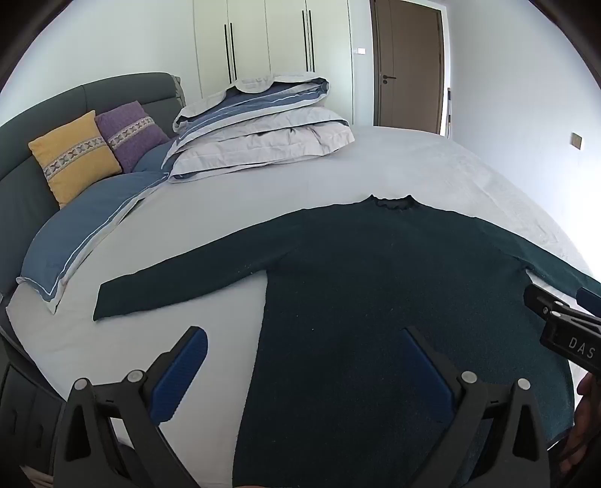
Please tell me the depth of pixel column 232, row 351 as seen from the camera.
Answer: Approx. 225 millimeters
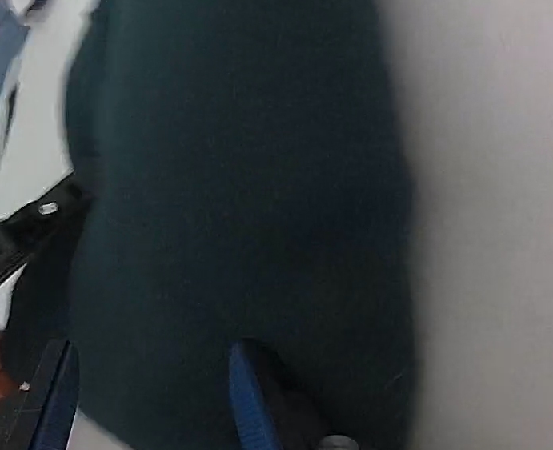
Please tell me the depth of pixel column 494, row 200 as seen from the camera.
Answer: Approx. 100 millimeters
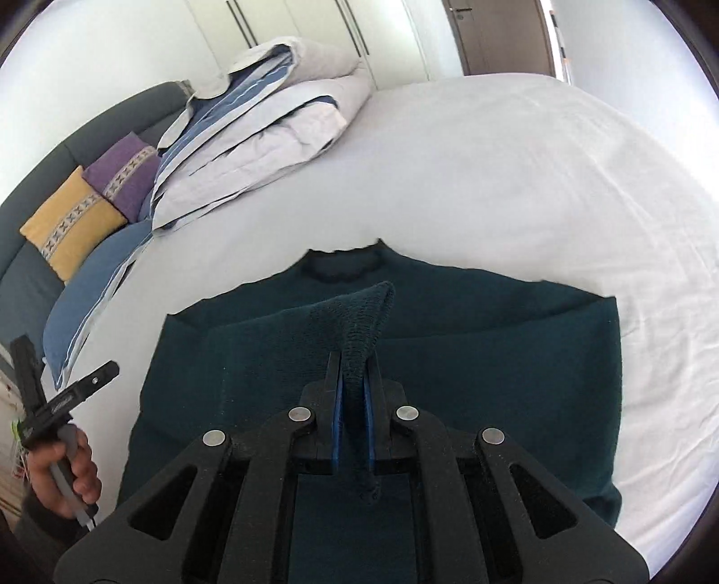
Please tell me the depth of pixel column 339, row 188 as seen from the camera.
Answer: Approx. 376 millimeters
